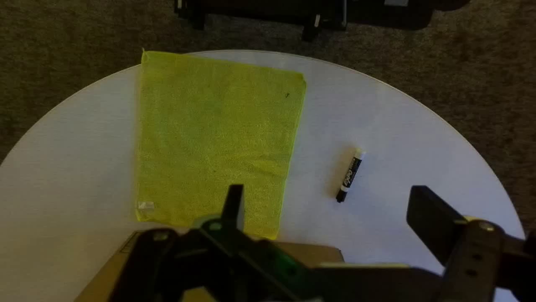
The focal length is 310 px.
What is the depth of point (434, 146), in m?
0.615
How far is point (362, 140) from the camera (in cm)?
62.0
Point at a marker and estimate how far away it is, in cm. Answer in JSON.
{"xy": [350, 176], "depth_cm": 64.1}
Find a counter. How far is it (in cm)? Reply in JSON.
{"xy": [67, 142], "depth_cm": 64.9}
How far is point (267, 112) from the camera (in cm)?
61.2
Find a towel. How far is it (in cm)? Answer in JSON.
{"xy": [217, 138], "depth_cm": 63.3}
